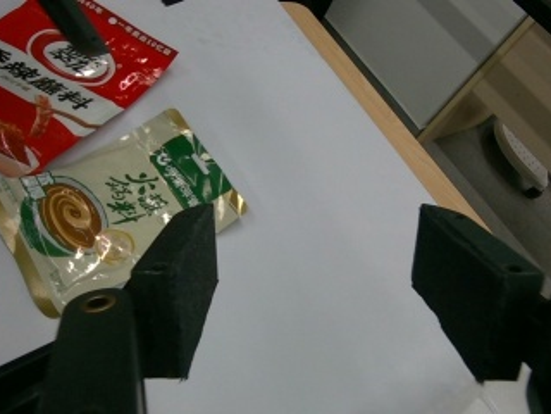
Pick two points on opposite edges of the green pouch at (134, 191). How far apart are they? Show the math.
Physical span: about 17.3 cm
Opposite edges: (13, 251), (209, 155)
Apparent span = sqrt((209 - 13)^2 + (251 - 155)^2) = 218 px
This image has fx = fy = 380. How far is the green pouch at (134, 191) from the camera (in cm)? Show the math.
Distance = focal length * physical span / apparent span = 380 * 17.3 / 218 = 30.2 cm
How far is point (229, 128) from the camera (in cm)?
41.7
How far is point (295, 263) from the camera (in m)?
0.353
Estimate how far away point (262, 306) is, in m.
0.318
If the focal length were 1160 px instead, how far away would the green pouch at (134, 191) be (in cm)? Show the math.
Distance = focal length * physical span / apparent span = 1160 * 17.3 / 218 = 92.1 cm
